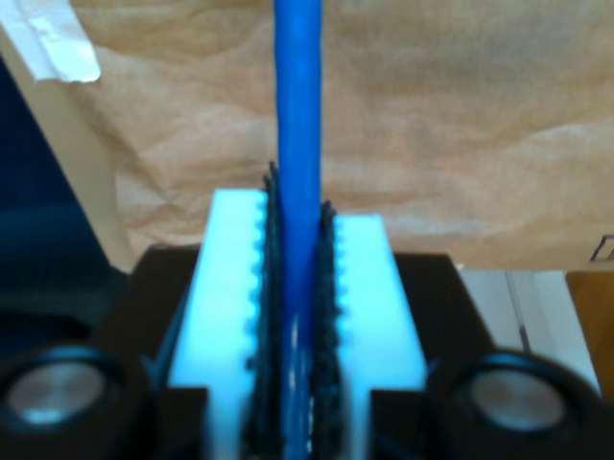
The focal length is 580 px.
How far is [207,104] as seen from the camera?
37.0 centimetres

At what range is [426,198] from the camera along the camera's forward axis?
1.398 feet

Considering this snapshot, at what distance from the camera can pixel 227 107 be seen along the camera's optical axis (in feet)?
1.220

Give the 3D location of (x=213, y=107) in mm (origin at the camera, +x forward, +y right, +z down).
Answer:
(372, -64, -76)

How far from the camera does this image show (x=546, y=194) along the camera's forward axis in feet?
1.372

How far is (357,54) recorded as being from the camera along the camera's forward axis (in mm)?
340

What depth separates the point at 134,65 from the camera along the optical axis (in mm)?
352

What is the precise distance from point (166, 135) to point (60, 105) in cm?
6.7

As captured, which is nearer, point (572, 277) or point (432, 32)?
point (432, 32)

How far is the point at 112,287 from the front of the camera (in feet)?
3.383

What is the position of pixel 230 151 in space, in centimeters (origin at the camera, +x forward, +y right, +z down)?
(39.6, -5.7, -5.2)

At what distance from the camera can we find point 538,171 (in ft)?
1.323

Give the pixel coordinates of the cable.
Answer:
(297, 143)

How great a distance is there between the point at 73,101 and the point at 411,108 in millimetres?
212

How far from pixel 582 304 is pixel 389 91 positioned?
1999mm

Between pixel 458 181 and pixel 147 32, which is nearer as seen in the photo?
pixel 147 32

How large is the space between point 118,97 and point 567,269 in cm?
36.8

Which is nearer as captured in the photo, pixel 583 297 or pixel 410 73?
pixel 410 73
